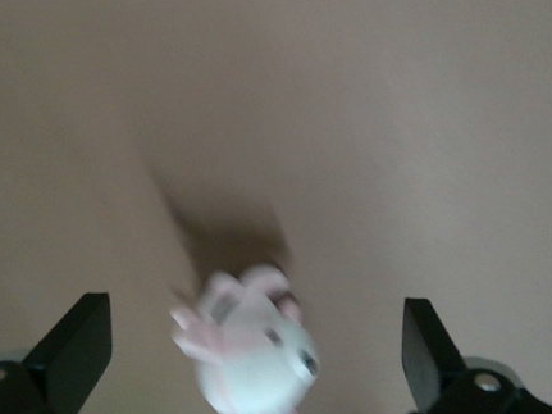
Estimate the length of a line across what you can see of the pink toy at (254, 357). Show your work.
Physical size ≈ 12.1 cm
Endpoints: (199, 380), (308, 335)
Size in pixels = √((308 − 199)² + (380 − 335)²) = 118 px
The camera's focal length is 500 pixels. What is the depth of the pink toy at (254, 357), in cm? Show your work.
Depth = focal length × physical size ÷ size in pixels = 500 × 12.1 ÷ 118 = 51.3 cm
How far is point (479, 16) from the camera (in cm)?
44.4
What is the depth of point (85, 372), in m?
0.134
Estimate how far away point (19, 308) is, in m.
0.641
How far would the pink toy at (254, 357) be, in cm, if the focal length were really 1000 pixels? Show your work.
Depth = focal length × physical size ÷ size in pixels = 1000 × 12.1 ÷ 118 = 102.5 cm
